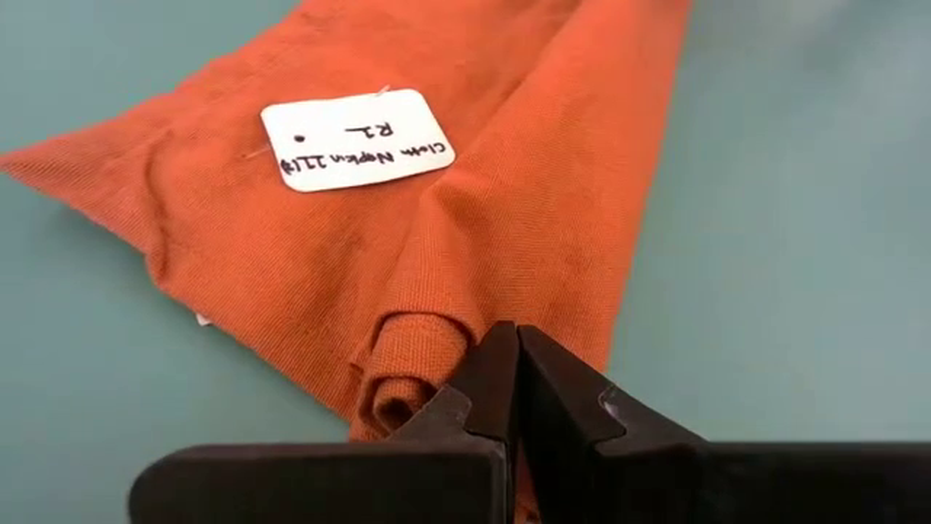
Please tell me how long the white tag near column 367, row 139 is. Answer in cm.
5.2 centimeters
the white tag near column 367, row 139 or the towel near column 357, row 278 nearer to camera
the towel
